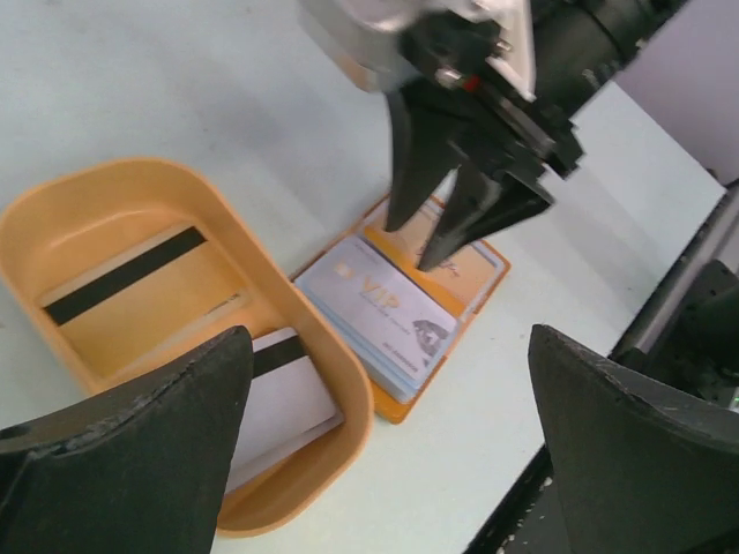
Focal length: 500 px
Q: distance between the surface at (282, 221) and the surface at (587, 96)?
around 19.6 cm

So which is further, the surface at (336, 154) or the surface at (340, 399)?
the surface at (336, 154)

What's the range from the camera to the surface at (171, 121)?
around 33.3 cm

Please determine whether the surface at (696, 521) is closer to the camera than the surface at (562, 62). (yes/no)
yes

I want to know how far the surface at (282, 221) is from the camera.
around 32.4 cm

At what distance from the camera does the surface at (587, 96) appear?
around 19.9 cm

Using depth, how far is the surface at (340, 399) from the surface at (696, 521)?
around 21.1 cm

